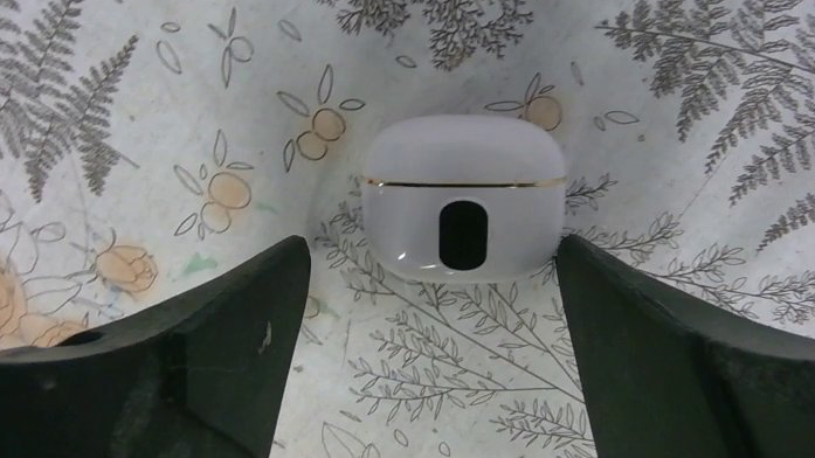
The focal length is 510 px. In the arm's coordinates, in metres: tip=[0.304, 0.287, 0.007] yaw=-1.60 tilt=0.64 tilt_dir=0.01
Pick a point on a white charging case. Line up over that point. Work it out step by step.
White charging case: pixel (463, 196)
Spot straight below the gripper: (432, 246)
Error right in the image ≈ 0.009 m
Error up in the image ≈ 0.020 m
Image right, in the arm's axes = (cos(yaw), sin(yaw)) = (cos(-1.60), sin(-1.60)) = (-0.029, -1.000)
Image up, in the arm's axes = (-sin(yaw), cos(yaw)) = (1.000, -0.029)
Move = error right × image right + error up × image up = 0.009 × (-0.029, -1.000) + 0.020 × (1.000, -0.029) = (0.020, -0.010) m
Target = tip + move = (0.304, 0.287) + (0.020, -0.010) = (0.324, 0.277) m
Length of the move = √(0.020² + (-0.010)²) = 0.022 m
Lined up to begin with (within 0.02 m)? 0.022 ≥ 0.02, so no
